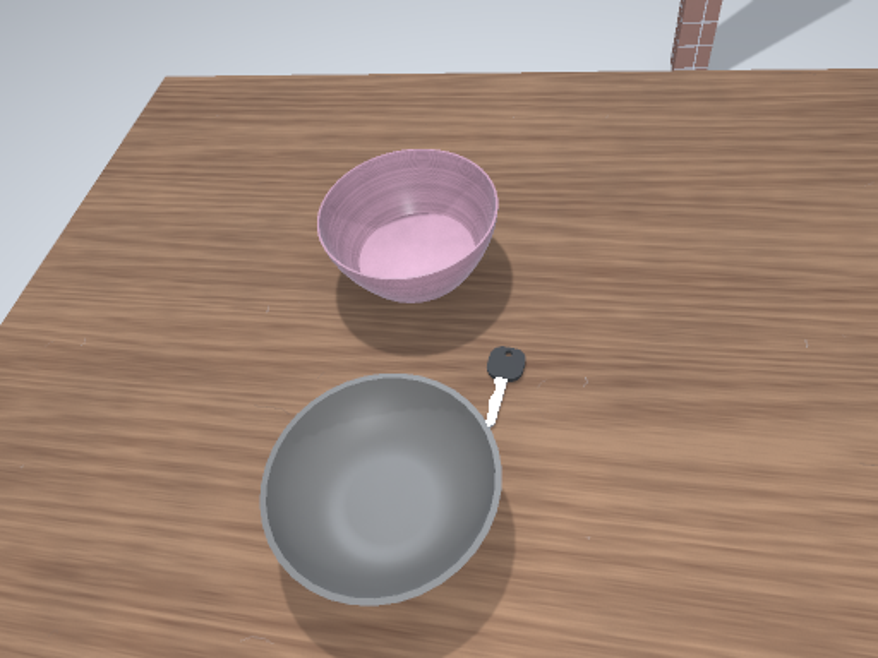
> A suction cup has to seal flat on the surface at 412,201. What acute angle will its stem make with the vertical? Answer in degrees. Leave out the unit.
62
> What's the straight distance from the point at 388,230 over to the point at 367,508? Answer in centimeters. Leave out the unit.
19.2
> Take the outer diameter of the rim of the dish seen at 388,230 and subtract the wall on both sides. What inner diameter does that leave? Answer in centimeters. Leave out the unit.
10.6
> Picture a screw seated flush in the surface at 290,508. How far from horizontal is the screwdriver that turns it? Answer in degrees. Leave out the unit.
38
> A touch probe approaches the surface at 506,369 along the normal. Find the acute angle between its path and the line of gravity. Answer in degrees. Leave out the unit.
2
